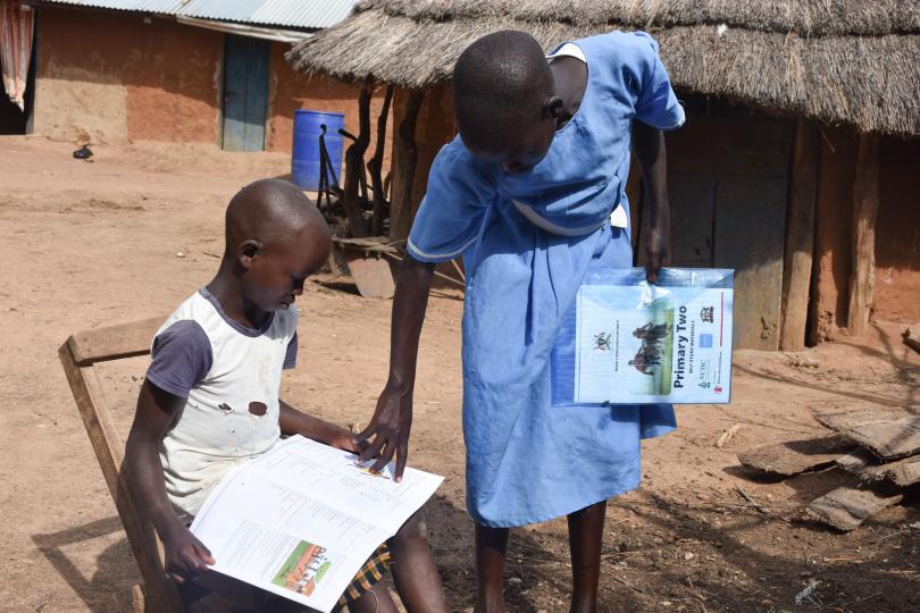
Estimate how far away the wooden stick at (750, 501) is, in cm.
425.4
